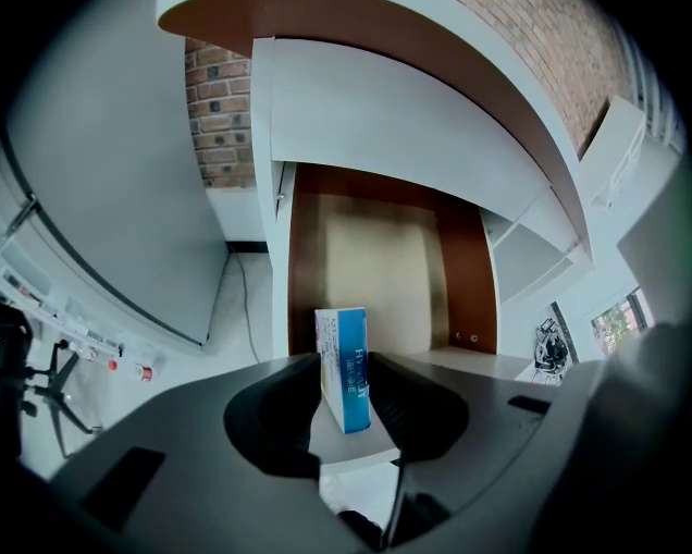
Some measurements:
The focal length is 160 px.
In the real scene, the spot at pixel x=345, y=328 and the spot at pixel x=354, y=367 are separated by 2.6 cm, point to point.
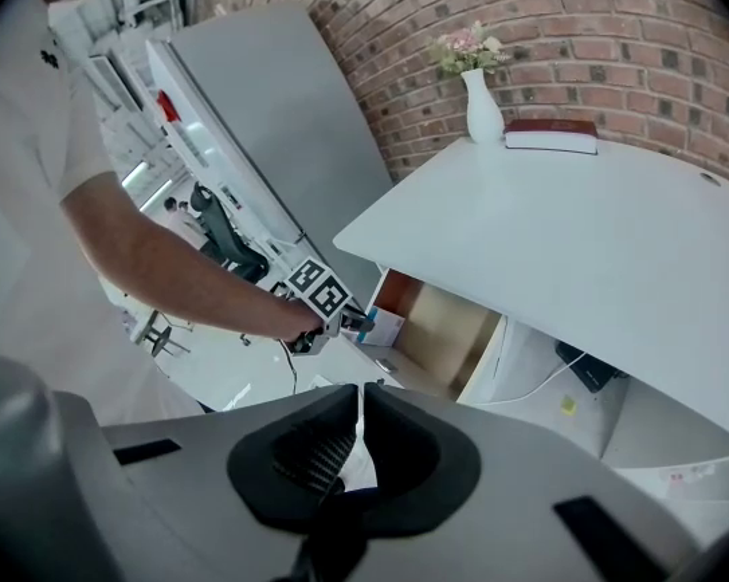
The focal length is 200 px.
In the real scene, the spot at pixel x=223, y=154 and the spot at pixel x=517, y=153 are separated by 83.6 cm, point to point.
